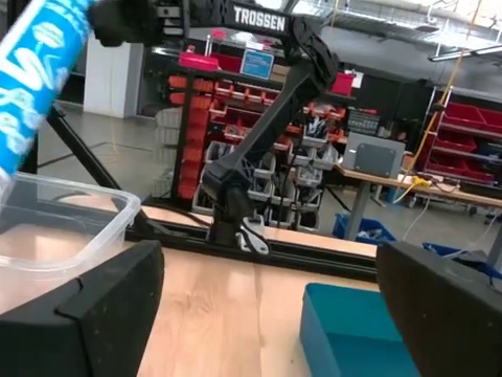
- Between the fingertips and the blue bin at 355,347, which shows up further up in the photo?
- the fingertips
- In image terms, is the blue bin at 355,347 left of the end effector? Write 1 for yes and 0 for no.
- 0
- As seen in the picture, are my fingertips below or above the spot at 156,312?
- above
